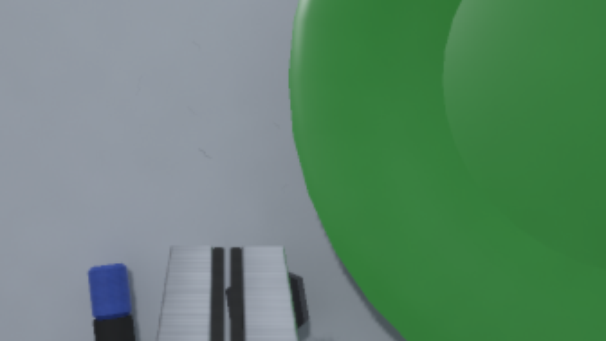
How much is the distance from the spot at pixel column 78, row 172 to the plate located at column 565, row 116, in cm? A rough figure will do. 11 cm
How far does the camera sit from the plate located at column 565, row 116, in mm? 169 mm
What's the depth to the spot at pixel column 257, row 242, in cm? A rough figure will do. 18 cm
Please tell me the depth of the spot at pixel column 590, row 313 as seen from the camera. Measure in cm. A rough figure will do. 16 cm
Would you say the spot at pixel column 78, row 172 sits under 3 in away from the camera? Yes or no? no
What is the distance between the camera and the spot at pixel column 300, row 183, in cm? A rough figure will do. 18 cm
